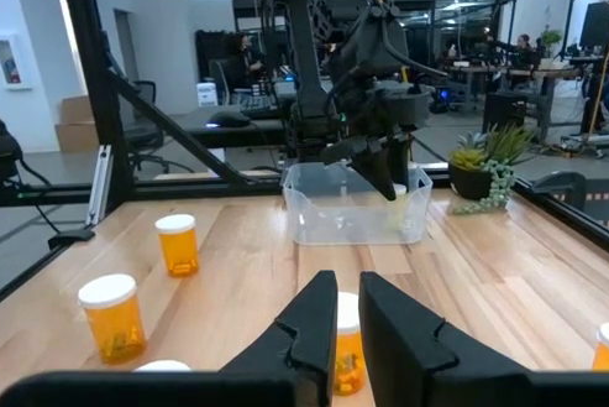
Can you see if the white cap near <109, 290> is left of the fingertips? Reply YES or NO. YES
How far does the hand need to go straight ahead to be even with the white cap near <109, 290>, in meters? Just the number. 0.195
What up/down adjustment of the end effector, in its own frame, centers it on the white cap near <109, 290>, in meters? 0.117 down
